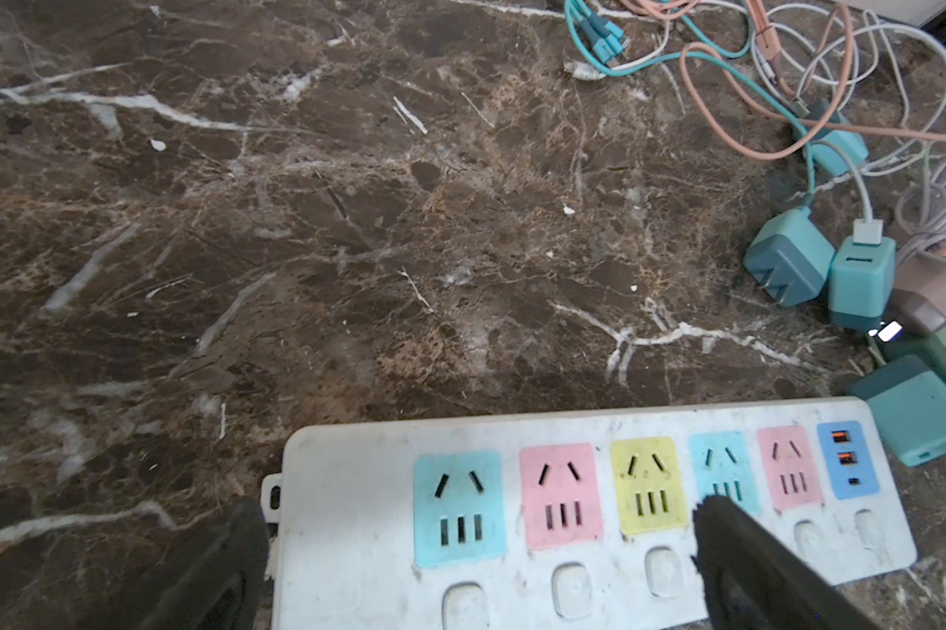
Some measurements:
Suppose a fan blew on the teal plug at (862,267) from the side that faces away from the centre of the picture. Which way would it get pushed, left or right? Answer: left
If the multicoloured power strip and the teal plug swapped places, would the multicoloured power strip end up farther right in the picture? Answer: yes
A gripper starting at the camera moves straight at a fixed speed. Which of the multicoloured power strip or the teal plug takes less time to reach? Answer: the multicoloured power strip
